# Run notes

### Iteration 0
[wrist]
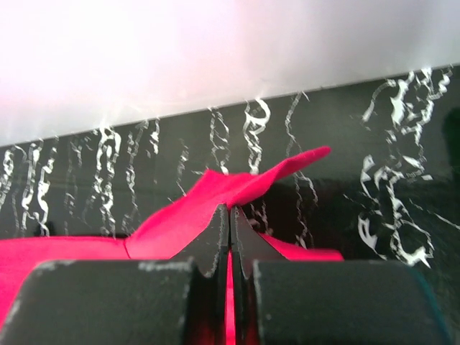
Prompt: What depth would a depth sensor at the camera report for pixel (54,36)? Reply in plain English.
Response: Pixel (54,36) has a depth from the camera of 195 millimeters.

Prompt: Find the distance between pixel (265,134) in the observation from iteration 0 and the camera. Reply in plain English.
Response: Pixel (265,134) in the observation from iteration 0 is at a depth of 287 millimeters.


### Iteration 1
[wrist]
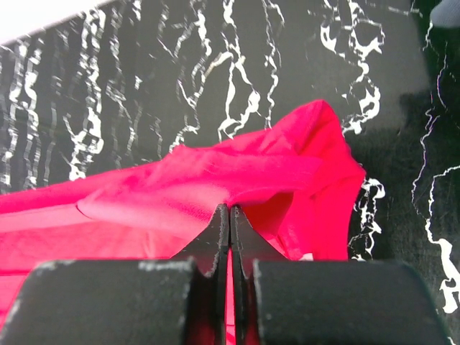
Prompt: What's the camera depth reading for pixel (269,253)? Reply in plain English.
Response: The distance between the lens and pixel (269,253) is 85 millimeters.

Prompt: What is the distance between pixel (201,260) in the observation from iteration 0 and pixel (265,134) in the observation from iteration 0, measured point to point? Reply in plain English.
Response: From pixel (201,260) in the observation from iteration 0 to pixel (265,134) in the observation from iteration 0 it is 223 millimeters.

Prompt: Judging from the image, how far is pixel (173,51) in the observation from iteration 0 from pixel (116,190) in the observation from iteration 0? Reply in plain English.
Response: Straight-line distance, pixel (173,51) in the observation from iteration 0 to pixel (116,190) in the observation from iteration 0: 216 millimeters.


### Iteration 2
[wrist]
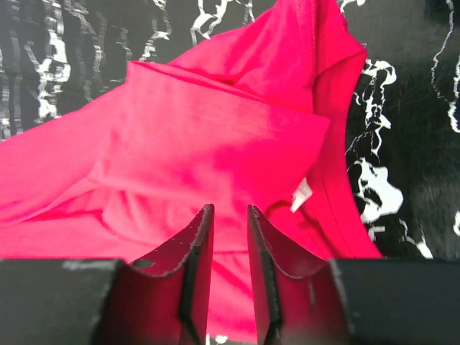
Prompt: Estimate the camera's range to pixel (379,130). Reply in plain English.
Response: In camera coordinates, pixel (379,130) has a depth of 182 millimeters.

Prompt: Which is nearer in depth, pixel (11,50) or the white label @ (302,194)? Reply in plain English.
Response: Comparing pixel (11,50) with the white label @ (302,194), the nearer to the camera is the white label @ (302,194).

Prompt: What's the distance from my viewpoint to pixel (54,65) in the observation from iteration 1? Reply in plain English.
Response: Pixel (54,65) in the observation from iteration 1 lies at roughly 421 millimeters from the camera.

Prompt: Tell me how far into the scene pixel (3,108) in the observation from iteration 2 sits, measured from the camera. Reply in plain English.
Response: From the look of it, pixel (3,108) in the observation from iteration 2 is 376 millimeters from the camera.

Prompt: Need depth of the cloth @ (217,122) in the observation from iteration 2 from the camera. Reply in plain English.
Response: Looking through the camera, the cloth @ (217,122) in the observation from iteration 2 is about 197 millimeters away.

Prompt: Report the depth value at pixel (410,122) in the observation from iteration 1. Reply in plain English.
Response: The photo places pixel (410,122) in the observation from iteration 1 at a depth of 225 millimeters.

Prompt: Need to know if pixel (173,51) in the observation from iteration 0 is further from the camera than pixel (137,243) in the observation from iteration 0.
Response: No

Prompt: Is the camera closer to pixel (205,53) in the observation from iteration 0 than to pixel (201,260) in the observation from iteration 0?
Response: No

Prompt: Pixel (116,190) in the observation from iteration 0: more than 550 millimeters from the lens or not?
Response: No

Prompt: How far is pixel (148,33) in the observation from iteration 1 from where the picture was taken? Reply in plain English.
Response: Pixel (148,33) in the observation from iteration 1 is at a depth of 350 millimeters.

